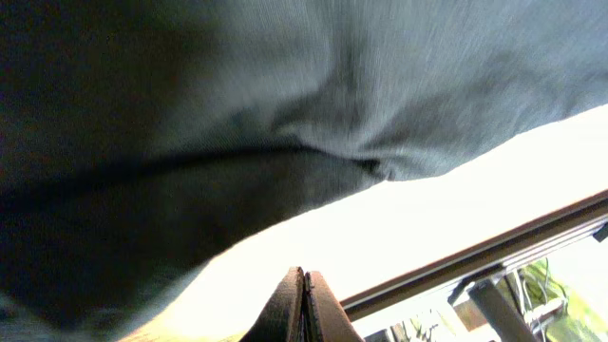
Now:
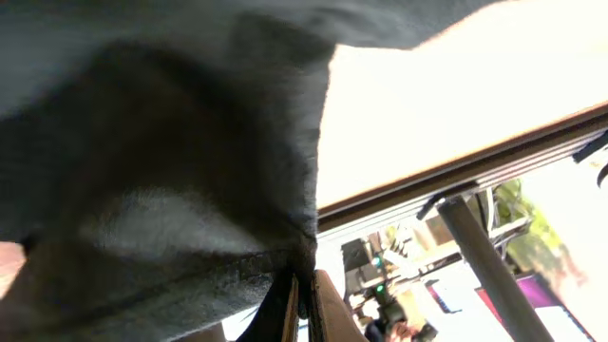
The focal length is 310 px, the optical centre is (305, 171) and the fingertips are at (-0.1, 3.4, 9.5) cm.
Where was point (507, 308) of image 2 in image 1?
out of view
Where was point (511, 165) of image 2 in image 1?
[534, 247]
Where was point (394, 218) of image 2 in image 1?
[424, 304]
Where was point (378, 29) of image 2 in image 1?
[419, 167]
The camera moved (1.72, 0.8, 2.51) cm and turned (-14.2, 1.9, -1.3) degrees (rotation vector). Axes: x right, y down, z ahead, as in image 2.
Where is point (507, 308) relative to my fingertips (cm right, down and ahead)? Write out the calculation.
In image 1: out of view, so can't triangulate
Estimated depth ≈ 22.8 cm
Right of the camera ≈ 15.1 cm
Down from the camera ≈ 10.2 cm
Offset = (right, down, depth) − fingertips = (15.1, 10.2, 22.8) − (-0.1, 3.4, 9.5) = (15.2, 6.8, 13.3) cm
Would the fingertips close on that exact spot? no
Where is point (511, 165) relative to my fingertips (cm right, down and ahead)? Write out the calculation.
In image 1: (534, 247)
Lens distortion: small
Without the rotation = (534, 247) rotated by (14.2, -1.9, 1.3) degrees = (511, 173)
Parallax in y = 173 − 165 = 8 px, too small to triangulate
Estimated depth ≈ 26.2 cm
Right of the camera ≈ 17.7 cm
Down from the camera ≈ -0.5 cm
Offset = (right, down, depth) − fingertips = (17.7, -0.5, 26.2) − (-0.1, 3.4, 9.5) = (17.8, -3.9, 16.7) cm
Would the fingertips close on that exact spot? no
